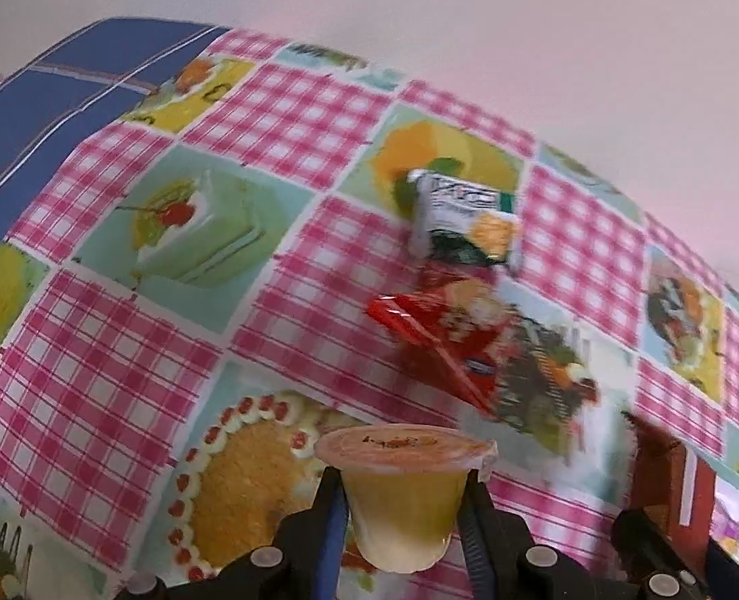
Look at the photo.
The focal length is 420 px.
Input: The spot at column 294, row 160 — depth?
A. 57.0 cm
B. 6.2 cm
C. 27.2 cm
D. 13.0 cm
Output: C
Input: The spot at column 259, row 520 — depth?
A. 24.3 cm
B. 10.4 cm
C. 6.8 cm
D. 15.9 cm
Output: D
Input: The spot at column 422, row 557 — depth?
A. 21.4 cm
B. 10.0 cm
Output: B
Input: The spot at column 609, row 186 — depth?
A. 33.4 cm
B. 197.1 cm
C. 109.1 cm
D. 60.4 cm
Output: A
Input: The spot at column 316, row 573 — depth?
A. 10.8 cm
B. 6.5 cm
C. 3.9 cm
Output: B
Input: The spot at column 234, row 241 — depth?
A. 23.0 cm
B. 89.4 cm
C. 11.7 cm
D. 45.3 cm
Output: A
